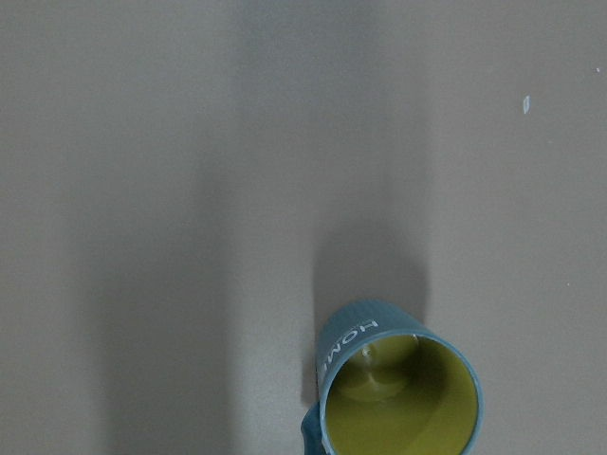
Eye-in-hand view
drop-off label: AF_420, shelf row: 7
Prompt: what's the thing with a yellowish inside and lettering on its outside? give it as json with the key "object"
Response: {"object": "mug"}

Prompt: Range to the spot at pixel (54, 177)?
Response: 30.6 centimeters

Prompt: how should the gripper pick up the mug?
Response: gently by the rim or handle, keeping it level

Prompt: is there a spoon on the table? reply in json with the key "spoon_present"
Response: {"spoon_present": "no"}

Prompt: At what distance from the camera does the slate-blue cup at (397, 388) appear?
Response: 31.7 centimeters

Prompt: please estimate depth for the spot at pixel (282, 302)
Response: 31.5 centimeters

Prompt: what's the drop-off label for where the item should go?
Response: the drop-off label is AF_420.

